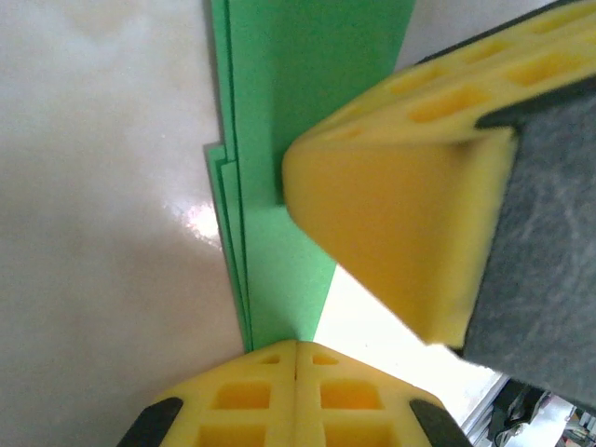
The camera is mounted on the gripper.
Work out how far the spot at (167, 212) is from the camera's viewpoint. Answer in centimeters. The depth is 6.0 cm.
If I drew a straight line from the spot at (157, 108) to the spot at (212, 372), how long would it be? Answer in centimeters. 5.1 cm
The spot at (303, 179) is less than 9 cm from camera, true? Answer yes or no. Yes
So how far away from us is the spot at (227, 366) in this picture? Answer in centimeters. Around 7.6 cm.
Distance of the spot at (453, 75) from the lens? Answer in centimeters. The spot at (453, 75) sits about 6.2 cm away.
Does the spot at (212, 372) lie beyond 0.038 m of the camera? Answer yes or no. Yes
